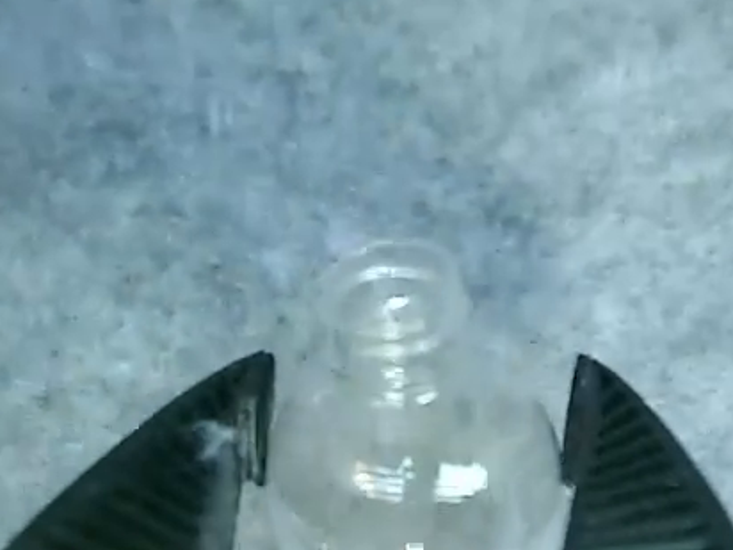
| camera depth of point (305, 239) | 12.3 centimeters |
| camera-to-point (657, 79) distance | 11.0 centimeters |
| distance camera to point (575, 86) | 11.1 centimeters |
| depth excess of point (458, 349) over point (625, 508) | 3.3 centimeters |
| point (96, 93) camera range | 11.3 centimeters |
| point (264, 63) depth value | 11.0 centimeters |
